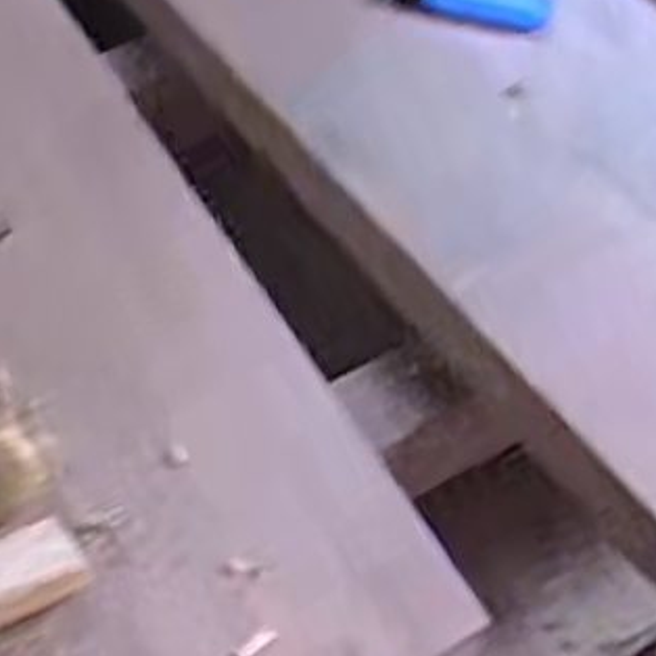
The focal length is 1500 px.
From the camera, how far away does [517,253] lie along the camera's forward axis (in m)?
0.667

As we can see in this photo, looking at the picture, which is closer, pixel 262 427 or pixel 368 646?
pixel 368 646

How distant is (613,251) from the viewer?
26.56 inches

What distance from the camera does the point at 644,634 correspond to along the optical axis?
0.684 meters

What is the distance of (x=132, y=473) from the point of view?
56.9cm

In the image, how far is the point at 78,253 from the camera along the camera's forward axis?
0.643m

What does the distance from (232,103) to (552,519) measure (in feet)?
0.869

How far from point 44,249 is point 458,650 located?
0.832 feet

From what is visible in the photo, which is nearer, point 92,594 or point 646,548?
point 92,594

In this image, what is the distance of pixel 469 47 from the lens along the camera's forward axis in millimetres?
772

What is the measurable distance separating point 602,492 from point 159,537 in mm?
175

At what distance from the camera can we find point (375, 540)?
0.546 m

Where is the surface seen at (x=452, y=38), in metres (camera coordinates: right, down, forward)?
(0.062, -0.147, 0.775)

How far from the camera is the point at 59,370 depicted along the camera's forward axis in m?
0.602

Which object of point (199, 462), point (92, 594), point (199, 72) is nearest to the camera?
point (92, 594)

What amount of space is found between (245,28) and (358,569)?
0.335 m

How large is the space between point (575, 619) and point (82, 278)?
26.2cm

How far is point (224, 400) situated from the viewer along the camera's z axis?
0.593 metres

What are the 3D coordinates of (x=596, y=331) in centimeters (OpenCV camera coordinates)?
(11.1, 0.2, 63.8)

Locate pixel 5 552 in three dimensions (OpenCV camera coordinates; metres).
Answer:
(-0.113, 0.079, 0.517)

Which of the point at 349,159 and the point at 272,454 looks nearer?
the point at 272,454

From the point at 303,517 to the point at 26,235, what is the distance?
0.192 meters

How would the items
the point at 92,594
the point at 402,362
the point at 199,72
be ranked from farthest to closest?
the point at 199,72 → the point at 402,362 → the point at 92,594
